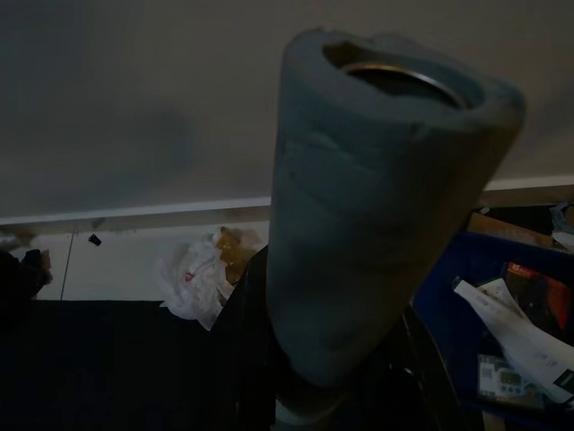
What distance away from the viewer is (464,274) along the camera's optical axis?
1.805ft

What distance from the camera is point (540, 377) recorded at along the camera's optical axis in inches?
17.90

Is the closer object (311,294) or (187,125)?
(311,294)

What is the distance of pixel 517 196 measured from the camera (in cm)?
53.9

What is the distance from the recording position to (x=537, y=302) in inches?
20.37

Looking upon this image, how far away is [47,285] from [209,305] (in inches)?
14.06

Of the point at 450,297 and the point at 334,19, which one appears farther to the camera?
the point at 450,297

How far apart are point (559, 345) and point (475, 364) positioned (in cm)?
11.1

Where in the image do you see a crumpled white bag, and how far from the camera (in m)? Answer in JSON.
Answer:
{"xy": [202, 274], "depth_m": 0.590}

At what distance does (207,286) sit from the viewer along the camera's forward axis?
58.7 centimetres

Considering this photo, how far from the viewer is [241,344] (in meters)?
0.062

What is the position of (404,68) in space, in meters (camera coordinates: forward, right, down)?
(0.063, 0.020, -0.025)

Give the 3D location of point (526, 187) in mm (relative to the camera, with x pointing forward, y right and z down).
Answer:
(510, 334, -39)

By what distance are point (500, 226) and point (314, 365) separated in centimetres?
58.4

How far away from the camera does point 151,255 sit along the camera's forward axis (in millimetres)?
672

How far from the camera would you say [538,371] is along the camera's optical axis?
17.84 inches

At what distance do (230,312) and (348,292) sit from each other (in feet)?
0.089

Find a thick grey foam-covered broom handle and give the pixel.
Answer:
[368,207]

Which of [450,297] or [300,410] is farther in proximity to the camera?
[450,297]
